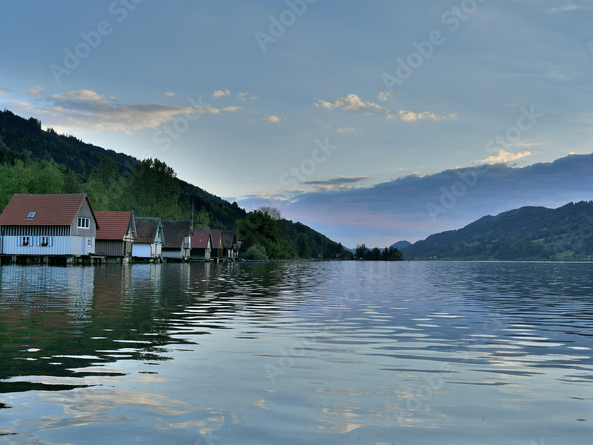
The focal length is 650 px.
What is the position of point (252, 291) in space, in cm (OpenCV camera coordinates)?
(-282, 455, 4374)

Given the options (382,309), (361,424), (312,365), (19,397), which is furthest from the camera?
(382,309)

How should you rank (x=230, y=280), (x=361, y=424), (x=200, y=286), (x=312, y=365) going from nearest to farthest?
(x=361, y=424) < (x=312, y=365) < (x=200, y=286) < (x=230, y=280)

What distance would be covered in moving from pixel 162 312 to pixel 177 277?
1403 inches

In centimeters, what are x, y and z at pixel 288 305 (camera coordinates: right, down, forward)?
(-34, 413, 3275)

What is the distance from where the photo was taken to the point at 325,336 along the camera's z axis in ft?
67.3

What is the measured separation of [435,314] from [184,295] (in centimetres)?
1627

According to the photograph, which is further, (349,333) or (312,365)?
(349,333)

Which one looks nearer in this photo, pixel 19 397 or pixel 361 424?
pixel 361 424

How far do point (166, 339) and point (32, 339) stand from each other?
3517 mm

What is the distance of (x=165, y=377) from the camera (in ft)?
44.6

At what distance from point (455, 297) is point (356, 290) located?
10029 mm

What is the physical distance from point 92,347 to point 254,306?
46.7 ft

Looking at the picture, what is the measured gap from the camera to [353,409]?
10.7 metres

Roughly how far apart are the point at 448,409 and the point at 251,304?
22.6 meters

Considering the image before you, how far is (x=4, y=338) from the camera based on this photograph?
18997 mm

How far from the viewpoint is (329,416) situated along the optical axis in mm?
10300

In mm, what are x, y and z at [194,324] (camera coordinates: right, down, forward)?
(-3528, 3581, 23590)

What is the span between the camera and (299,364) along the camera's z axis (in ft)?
49.8

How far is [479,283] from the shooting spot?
5832 cm

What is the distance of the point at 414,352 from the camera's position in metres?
17.1

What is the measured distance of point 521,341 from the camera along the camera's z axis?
19178 mm

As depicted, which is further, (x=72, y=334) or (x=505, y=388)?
(x=72, y=334)
